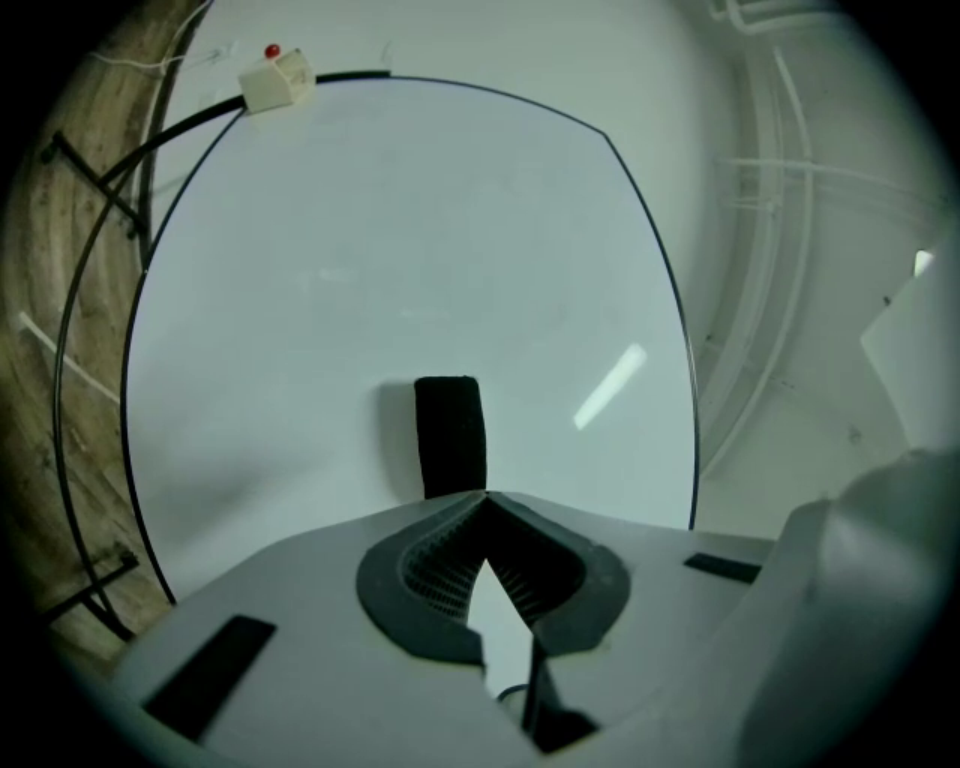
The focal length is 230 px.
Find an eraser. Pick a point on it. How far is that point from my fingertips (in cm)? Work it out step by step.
Where the fingertips would meet: at (497, 486), depth ~ 11.0 cm
Eraser: at (449, 437), depth ~ 16.8 cm
Ahead = object depth - fingertip depth = 16.8 - 11.0 = 5.8 cm
Right of the fingertips ~ -3.3 cm
Down from the fingertips ~ -1.2 cm
Straight-line distance = sqrt(ahead**2 + right**2 + down**2) = sqrt(5.8**2 + (-3.3)**2 + (-1.2)**2) = 6.8 cm
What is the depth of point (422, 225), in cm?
21.3
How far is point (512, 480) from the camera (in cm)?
21.4
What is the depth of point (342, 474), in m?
0.172
